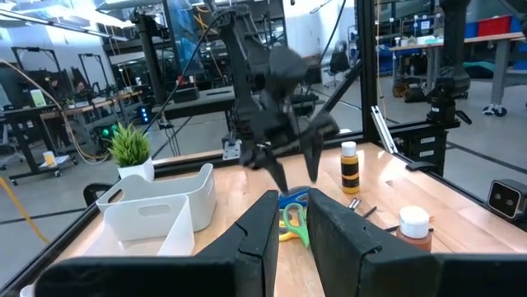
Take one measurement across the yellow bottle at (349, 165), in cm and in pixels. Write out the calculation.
Actual size ≈ 10.0 cm
Endpoints: (349, 142), (351, 193)
Size in the image = √((351 - 349)² + (193 - 142)²) = 51 px
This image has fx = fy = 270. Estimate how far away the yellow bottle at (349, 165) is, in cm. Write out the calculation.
Distance = focal length × actual size / size in the image = 270 × 10.0 / 51 = 52.9 cm
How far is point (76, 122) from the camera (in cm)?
357.8
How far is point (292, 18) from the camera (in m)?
3.768
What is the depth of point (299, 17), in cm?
375.0
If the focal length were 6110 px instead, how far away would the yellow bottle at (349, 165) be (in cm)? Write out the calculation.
Distance = focal length × actual size / size in the image = 6110 × 10.0 / 51 = 1198.0 cm
